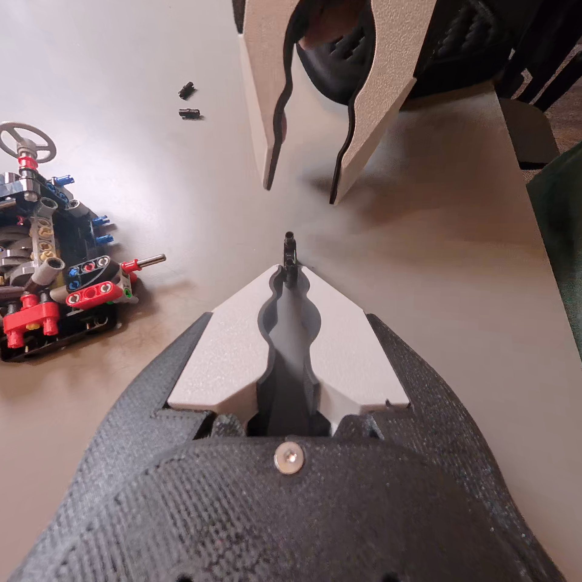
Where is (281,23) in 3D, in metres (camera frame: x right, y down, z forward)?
(-0.004, -0.110, 0.101)

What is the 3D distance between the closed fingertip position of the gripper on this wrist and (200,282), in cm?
6.0

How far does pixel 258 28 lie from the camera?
0.102m

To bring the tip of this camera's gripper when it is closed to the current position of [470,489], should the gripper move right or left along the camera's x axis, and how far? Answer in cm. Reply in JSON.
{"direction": "right", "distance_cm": 3.6}

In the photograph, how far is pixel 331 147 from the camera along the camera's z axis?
19.5cm

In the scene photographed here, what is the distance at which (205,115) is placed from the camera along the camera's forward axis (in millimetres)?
204

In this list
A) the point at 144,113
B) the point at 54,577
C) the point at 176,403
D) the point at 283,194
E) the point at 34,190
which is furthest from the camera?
the point at 144,113

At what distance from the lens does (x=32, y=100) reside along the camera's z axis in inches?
8.10

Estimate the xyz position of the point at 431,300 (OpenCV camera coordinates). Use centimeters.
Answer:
(9.0, 0.6, 15.6)

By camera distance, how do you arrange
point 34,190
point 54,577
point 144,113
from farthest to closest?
point 144,113
point 34,190
point 54,577

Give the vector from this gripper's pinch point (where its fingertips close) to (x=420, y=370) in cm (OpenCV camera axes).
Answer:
(3.9, 3.8, -7.9)

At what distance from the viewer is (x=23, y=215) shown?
0.140 meters

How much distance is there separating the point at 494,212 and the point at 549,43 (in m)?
0.809

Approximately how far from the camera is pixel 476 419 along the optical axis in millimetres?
134

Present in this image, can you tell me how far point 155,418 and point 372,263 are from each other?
145mm

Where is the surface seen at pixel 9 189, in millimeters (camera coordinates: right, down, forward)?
(-138, -50, 120)

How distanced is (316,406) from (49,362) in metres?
0.161

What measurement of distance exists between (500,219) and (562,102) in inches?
74.49

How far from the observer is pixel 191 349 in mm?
80

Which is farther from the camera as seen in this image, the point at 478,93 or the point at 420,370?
the point at 478,93

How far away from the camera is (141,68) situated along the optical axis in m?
0.220

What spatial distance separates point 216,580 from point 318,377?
4.4cm

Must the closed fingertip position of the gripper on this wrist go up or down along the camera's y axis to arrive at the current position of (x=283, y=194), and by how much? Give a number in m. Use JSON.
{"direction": "up", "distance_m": 0.057}

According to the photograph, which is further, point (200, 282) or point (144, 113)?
point (144, 113)

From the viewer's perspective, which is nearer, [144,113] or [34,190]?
[34,190]

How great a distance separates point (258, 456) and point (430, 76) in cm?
28.8

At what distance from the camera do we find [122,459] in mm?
53
